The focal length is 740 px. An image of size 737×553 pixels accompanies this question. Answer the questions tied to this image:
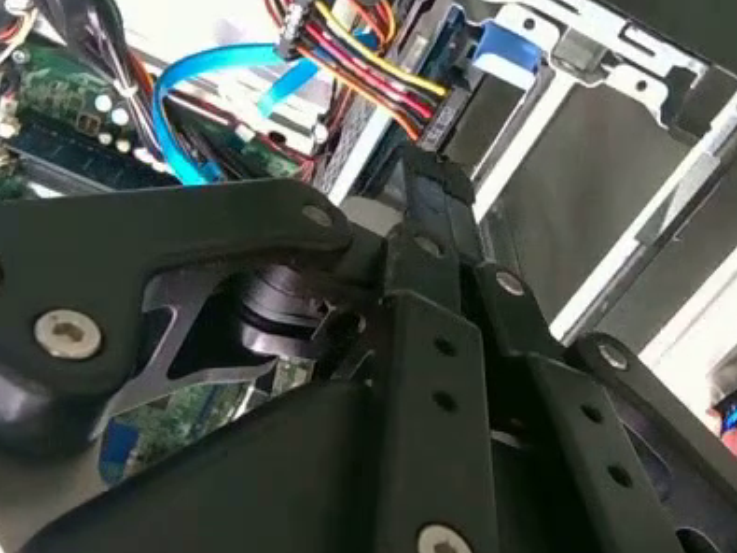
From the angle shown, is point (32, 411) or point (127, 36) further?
point (127, 36)

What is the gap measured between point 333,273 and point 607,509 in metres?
0.052

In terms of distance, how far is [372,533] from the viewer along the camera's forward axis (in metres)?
0.064

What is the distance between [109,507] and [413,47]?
166 millimetres

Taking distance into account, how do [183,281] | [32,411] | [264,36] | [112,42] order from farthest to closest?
[264,36] → [112,42] → [183,281] → [32,411]

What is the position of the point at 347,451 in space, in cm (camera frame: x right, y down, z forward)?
(-0.2, 1.9, 8.0)

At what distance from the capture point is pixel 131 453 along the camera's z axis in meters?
0.480

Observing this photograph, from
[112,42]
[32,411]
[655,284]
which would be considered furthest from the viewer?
[112,42]

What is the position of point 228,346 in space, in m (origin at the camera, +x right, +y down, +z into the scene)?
(-0.020, 0.010, 0.108)

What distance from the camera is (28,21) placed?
0.318 metres

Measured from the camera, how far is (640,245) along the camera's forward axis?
8.38 inches

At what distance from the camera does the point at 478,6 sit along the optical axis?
191 mm

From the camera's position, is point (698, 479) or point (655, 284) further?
point (655, 284)

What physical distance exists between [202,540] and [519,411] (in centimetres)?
5.3

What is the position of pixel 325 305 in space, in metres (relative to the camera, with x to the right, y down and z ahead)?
(-0.006, 0.004, 0.112)

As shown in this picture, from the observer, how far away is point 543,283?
303 mm

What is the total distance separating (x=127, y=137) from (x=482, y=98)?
211mm

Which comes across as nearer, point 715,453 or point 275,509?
point 275,509

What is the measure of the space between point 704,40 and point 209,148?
0.201m

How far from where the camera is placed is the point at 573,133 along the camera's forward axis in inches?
12.96

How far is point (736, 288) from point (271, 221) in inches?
15.45

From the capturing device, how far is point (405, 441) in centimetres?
7.4

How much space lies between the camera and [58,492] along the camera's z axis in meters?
0.069
